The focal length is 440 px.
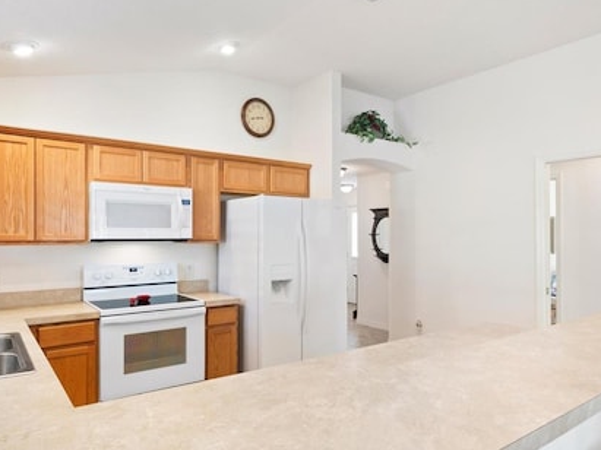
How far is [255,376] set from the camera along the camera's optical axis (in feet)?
3.58

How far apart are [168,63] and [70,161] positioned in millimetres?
1186

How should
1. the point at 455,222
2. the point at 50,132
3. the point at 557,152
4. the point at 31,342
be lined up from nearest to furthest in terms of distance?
the point at 31,342 → the point at 50,132 → the point at 557,152 → the point at 455,222

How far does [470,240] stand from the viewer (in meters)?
4.23

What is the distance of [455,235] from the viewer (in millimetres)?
4366

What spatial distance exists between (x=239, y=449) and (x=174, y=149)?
3.16 meters

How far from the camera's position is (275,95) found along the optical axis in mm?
4497

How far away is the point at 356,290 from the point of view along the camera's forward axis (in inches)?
319

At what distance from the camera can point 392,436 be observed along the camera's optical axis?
2.38 feet

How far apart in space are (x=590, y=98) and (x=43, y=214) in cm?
416

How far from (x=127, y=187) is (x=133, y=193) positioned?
0.06 metres

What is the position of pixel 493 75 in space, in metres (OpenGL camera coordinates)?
(1.76, 1.37, -4.13)

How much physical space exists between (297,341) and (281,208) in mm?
1114

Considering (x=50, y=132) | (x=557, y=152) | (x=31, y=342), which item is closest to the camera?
(x=31, y=342)

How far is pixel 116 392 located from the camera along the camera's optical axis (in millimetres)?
2835

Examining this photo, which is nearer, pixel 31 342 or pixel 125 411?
pixel 125 411

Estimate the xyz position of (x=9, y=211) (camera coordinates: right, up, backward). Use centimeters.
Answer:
(-195, 9, -285)

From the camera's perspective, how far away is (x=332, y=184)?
4.13 m

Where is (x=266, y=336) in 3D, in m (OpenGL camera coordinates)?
(-0.27, -0.89, -3.42)

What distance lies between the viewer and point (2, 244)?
2.92m

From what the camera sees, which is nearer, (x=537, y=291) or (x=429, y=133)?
(x=537, y=291)

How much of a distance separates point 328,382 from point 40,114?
3.29 meters

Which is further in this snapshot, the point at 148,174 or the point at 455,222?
the point at 455,222
